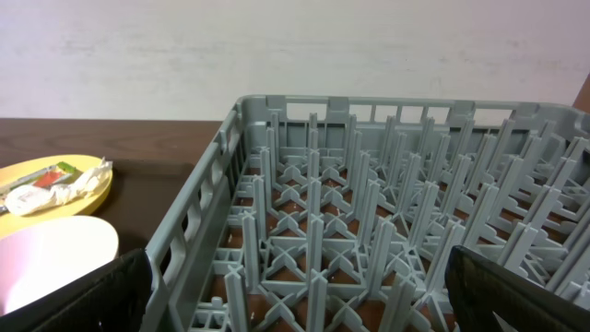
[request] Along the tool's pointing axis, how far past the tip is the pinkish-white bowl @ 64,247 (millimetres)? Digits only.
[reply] 151
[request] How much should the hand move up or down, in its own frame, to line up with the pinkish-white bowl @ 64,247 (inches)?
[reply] 4.7 down
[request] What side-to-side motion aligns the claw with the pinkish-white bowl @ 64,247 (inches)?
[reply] 8.6 to the left
